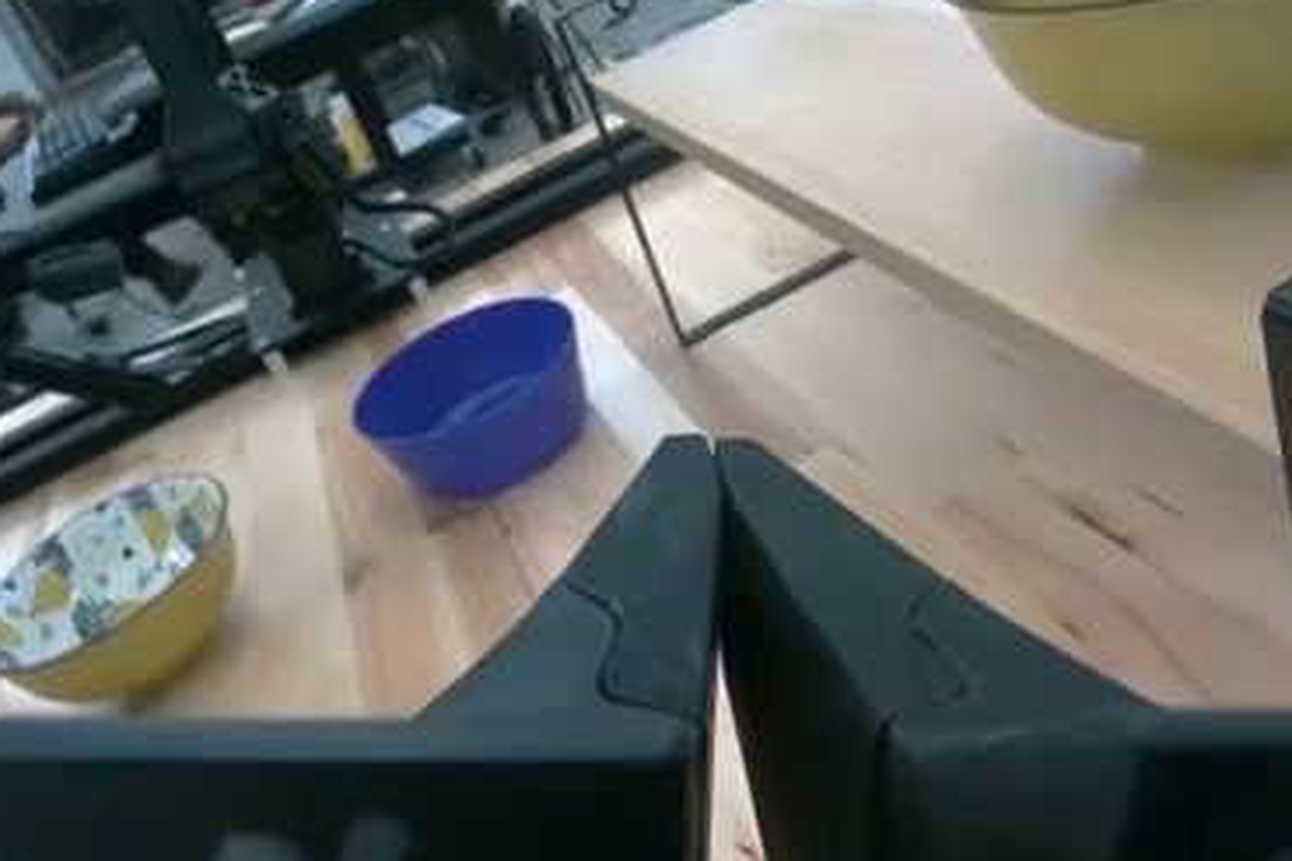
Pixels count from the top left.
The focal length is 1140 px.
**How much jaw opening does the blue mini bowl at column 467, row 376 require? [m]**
0.10 meters

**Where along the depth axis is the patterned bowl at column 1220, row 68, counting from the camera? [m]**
0.21 meters

